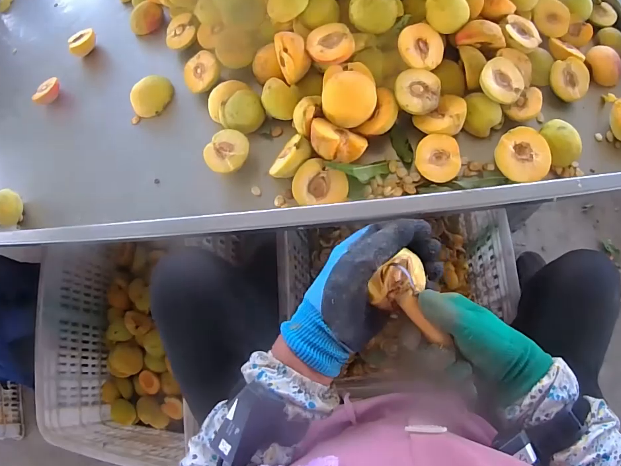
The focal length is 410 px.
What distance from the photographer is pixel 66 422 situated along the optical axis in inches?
27.08

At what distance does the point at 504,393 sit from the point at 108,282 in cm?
85.0

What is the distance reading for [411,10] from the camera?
48.3cm

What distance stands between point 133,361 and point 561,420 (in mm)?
809

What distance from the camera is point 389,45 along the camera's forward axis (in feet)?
1.59

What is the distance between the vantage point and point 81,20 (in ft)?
2.43

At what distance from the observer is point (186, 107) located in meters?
0.59

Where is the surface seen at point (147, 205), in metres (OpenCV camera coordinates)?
(-0.229, -0.034, 0.541)

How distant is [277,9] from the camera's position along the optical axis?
47.7 cm

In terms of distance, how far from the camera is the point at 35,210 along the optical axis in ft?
1.89

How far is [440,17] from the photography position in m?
0.45

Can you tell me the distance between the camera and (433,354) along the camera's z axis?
0.33m

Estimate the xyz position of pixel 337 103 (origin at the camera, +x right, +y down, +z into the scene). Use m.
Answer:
(0.032, -0.156, 0.477)

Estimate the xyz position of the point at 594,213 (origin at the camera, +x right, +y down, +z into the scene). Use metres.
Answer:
(0.668, -0.029, 0.797)

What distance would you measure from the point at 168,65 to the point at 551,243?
86.2 centimetres

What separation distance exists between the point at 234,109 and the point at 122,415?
2.396 feet
